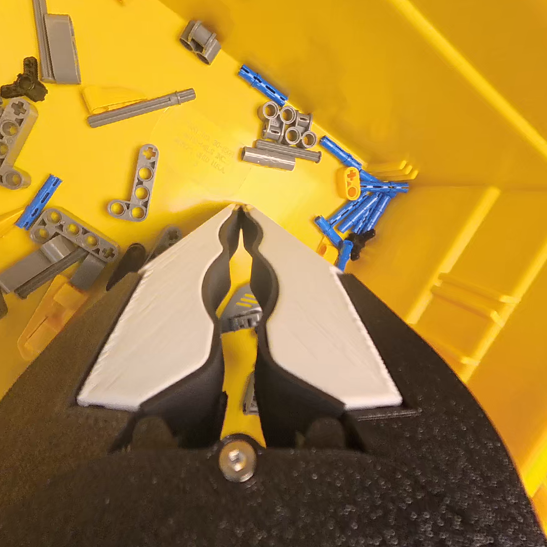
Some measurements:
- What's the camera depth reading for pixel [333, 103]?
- ~5.1 in
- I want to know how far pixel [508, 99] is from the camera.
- ~3.6 in
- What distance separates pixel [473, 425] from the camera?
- ~2.6 in
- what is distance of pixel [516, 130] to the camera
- ~3.9 in
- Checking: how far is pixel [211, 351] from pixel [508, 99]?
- ~3.9 in
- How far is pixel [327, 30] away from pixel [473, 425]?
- ~4.0 in
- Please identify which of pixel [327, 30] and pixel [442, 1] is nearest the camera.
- Pixel [442, 1]
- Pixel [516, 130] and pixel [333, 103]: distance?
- ~2.4 in
